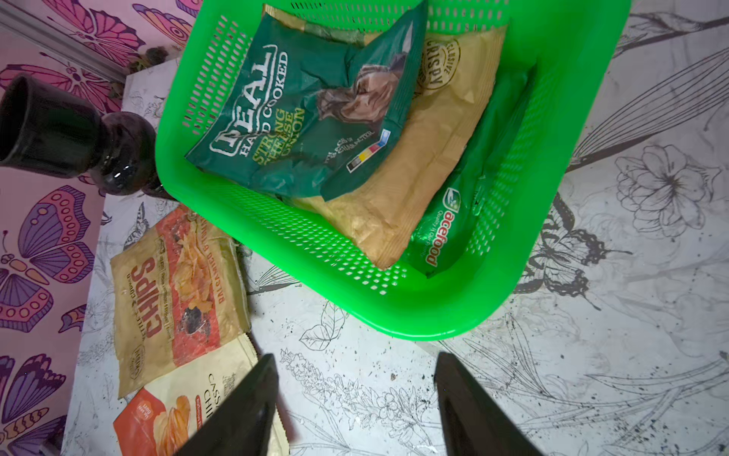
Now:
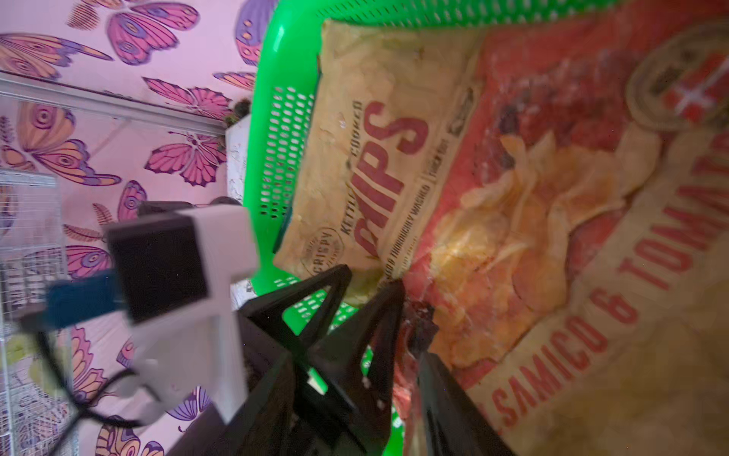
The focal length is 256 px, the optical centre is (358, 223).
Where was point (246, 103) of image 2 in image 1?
[163, 51]
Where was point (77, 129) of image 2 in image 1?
out of view
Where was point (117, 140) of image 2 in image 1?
out of view
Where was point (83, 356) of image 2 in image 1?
out of view
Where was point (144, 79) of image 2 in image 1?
out of view
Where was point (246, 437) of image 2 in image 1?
on the gripper
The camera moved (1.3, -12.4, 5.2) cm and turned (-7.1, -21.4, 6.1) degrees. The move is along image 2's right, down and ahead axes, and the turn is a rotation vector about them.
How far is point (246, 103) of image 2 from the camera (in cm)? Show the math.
Match in image 1: (163, 51)
Lens distortion: small, but non-square pixels can throw off triangulation
Estimated depth ≈ 53.4 cm
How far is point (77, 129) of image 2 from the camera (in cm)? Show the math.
Match in image 1: out of view, so can't triangulate
Estimated depth ≈ 48.5 cm
